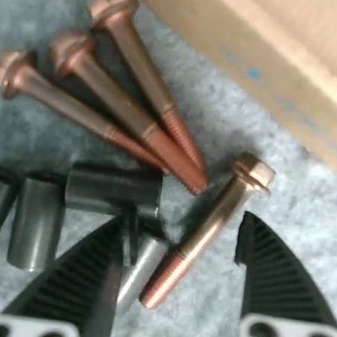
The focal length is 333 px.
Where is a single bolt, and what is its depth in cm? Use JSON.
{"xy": [214, 227], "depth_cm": 12.8}
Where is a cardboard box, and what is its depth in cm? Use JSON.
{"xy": [273, 70], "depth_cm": 9.1}
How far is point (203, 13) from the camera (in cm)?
9.1
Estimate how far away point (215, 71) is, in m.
0.131
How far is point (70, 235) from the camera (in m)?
0.136
